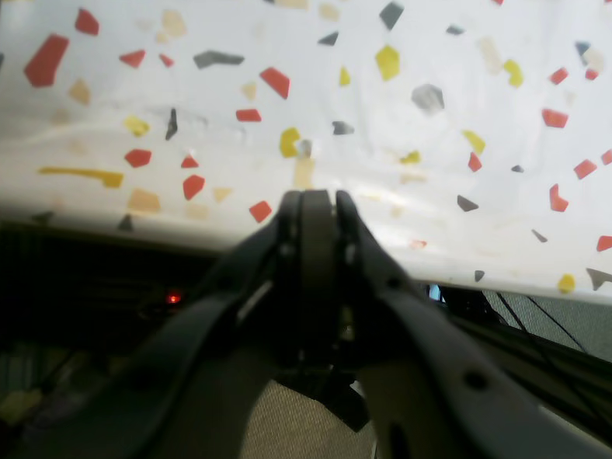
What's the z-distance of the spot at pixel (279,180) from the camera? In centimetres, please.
17.5 centimetres.
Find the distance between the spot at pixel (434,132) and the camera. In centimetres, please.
18.5 centimetres.
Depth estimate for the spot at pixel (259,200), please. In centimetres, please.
17.1 centimetres.
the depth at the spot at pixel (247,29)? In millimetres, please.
179 millimetres.
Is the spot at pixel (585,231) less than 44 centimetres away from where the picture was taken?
Yes.
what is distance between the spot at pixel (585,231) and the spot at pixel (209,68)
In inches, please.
7.0 inches.
